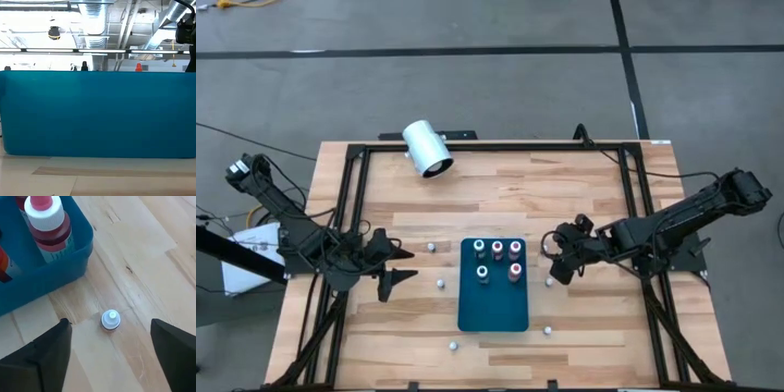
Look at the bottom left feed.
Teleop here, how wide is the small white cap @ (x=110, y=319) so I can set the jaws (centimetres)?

1.8 cm

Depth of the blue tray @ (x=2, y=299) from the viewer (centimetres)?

15.8 cm

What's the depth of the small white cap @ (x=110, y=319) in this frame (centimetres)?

16.2 cm

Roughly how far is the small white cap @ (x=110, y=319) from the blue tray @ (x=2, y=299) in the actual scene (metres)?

0.099 m

